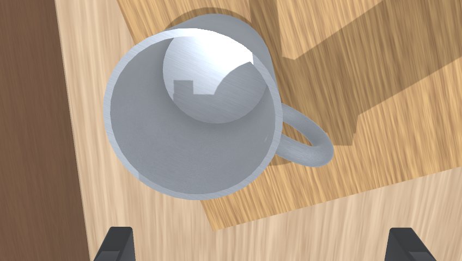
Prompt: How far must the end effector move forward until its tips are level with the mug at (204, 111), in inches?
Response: 5.7in.

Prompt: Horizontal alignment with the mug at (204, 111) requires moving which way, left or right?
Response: Left.

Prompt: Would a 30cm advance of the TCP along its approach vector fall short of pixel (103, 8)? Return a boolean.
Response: False

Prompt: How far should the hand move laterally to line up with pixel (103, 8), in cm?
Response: Left 9.0cm.

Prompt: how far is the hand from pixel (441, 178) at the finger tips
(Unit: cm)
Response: 20.2cm.

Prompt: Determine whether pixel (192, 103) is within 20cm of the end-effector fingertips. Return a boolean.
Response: True

